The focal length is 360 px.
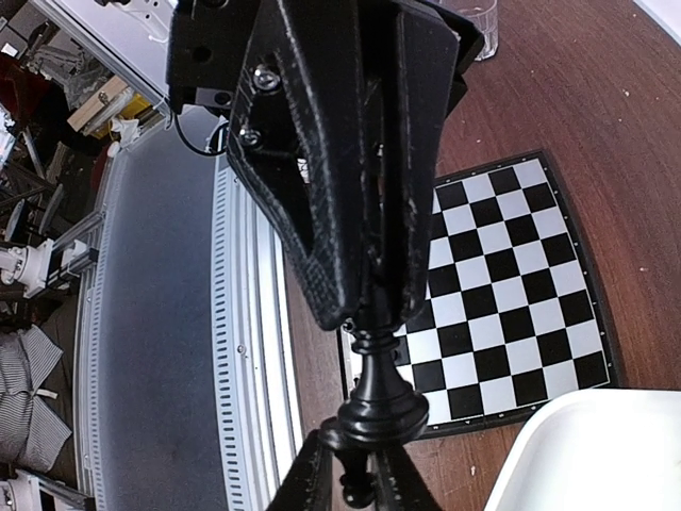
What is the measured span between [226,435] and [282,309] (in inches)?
7.39

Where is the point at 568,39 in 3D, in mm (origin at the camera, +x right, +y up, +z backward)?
(343, 328, -416)

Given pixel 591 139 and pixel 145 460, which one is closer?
pixel 591 139

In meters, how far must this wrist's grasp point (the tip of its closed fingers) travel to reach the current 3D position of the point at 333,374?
0.31

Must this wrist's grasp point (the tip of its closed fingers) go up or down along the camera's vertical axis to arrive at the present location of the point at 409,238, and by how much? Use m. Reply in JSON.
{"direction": "up", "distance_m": 0.057}

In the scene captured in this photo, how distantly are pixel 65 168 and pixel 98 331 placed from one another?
3.85 meters

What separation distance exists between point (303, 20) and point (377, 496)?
0.11 meters

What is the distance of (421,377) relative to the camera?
1.111ft

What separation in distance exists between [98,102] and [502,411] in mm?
1059

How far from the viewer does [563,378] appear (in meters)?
0.28

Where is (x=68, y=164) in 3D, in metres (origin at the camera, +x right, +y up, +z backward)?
(-3.135, 1.001, -3.172)

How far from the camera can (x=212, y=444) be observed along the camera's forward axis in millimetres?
418

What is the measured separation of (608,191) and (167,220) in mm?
686

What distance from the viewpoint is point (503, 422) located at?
293 mm

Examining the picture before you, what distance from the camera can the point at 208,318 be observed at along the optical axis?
491 mm

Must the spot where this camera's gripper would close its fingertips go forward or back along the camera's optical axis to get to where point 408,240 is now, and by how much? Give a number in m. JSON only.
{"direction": "back", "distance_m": 0.021}

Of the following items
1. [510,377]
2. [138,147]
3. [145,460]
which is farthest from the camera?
[138,147]

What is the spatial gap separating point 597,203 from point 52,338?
116.8cm

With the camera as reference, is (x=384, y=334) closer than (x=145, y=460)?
Yes

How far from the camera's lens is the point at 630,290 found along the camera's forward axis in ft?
0.96

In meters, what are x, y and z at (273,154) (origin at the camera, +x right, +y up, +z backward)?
(-0.021, 0.029, -0.104)

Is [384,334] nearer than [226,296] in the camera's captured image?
Yes

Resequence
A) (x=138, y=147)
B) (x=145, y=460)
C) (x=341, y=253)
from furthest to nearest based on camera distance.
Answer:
(x=138, y=147) → (x=145, y=460) → (x=341, y=253)

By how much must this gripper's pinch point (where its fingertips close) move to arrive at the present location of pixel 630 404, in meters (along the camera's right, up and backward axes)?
(0.223, -0.064, -0.114)

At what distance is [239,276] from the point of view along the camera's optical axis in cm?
49.3

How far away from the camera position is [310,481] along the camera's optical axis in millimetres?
66

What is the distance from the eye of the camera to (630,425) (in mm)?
247
